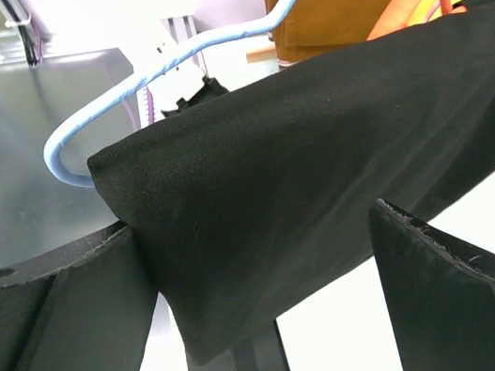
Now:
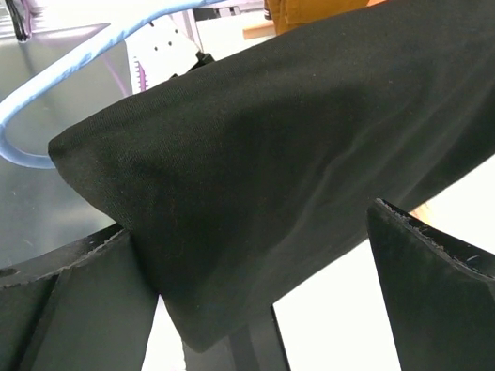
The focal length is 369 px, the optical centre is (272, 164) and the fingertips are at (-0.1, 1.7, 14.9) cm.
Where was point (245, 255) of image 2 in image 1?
[257, 269]
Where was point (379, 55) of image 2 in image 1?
[386, 82]
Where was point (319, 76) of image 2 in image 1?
[333, 101]
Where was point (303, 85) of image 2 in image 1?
[319, 109]
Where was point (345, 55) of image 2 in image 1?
[356, 82]
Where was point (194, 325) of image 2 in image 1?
[200, 335]
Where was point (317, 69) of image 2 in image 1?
[332, 94]
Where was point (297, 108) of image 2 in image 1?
[314, 130]
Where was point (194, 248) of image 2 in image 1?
[212, 262]
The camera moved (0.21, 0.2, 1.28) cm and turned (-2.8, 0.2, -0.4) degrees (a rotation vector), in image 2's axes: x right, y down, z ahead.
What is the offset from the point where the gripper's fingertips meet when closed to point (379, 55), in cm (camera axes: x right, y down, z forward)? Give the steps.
In image 1: (386, 82)
Lens distortion: small
Corrected for the turn = (386, 82) rotated by (2.8, -0.2, 0.4) degrees = (387, 64)
Disparity in y = 64 - 55 = 9 px, too small to triangulate
Depth by eye ≈ 14.7 cm
Right of the camera = (x - centre x) × depth / focal length = (379 - 272) × 14.7 / 369 = 4.3 cm
Down from the camera = (y - centre y) × depth / focal length = (55 - 164) × 14.7 / 369 = -4.3 cm
From the fingertips = (right, down, depth) - fingertips = (4.3, -4.3, 14.7) - (-0.1, 1.7, 14.9) = (4.4, -6.0, -0.2) cm
Would the fingertips close on that exact spot? no
